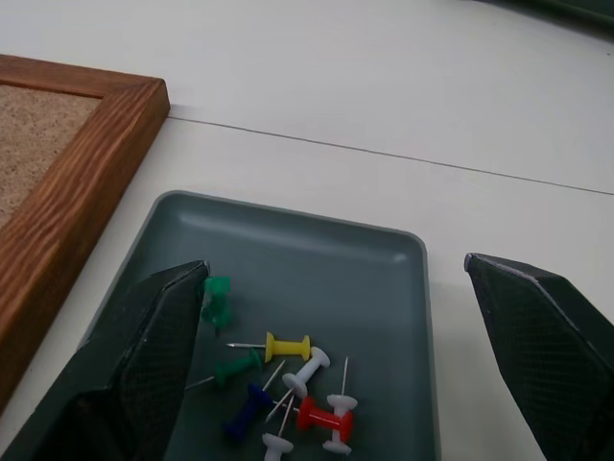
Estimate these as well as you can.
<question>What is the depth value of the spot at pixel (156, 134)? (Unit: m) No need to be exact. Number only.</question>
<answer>0.17</answer>
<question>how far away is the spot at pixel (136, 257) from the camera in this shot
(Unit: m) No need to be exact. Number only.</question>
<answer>0.12</answer>
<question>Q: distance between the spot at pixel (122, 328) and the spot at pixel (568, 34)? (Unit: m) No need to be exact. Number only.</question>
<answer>0.39</answer>
